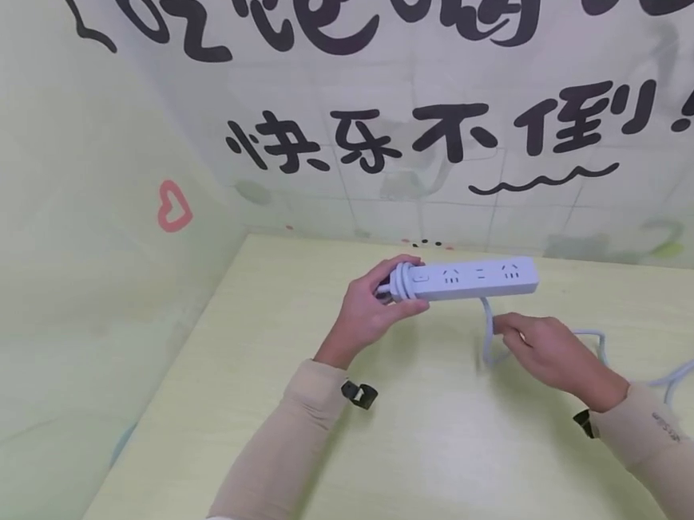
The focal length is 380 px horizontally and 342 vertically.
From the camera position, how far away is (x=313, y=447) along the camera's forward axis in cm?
42.7

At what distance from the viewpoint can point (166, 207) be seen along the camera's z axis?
59.2 cm

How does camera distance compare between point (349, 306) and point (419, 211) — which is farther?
point (419, 211)

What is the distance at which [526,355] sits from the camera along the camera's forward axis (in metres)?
0.40

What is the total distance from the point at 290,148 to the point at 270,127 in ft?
0.13

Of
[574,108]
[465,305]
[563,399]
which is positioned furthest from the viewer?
[465,305]

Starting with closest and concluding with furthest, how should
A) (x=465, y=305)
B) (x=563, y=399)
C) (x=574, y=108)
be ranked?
1. (x=574, y=108)
2. (x=563, y=399)
3. (x=465, y=305)

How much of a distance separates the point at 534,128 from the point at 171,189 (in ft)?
1.66

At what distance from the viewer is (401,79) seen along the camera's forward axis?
45.0 centimetres

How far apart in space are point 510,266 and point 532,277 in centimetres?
3.0

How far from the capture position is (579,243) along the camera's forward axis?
23.89 inches

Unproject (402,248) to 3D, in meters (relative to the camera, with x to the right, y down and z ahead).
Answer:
(0.108, -0.025, 0.736)

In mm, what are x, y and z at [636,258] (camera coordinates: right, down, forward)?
(498, -4, 593)

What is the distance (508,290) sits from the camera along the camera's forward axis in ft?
1.39

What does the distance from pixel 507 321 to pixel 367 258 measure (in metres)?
0.34

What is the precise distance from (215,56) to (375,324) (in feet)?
1.28

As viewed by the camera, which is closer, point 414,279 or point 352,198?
point 414,279

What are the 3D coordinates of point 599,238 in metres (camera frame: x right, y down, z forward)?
(0.421, -0.041, 0.586)

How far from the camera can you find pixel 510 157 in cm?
49.5

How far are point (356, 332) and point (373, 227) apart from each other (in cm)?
31.6

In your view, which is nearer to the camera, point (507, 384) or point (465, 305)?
point (507, 384)

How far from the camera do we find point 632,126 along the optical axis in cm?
42.6

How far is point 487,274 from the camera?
0.43m
